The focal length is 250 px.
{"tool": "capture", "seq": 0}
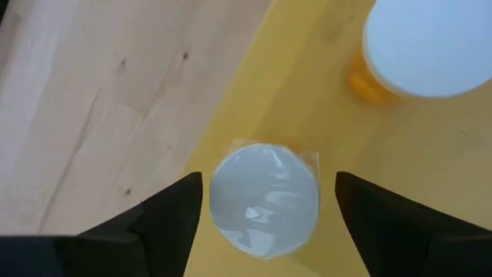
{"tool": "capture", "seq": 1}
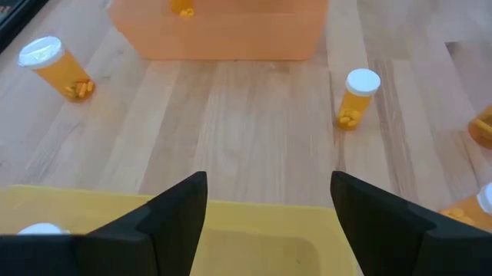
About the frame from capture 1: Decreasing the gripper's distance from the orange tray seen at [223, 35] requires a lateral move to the left.
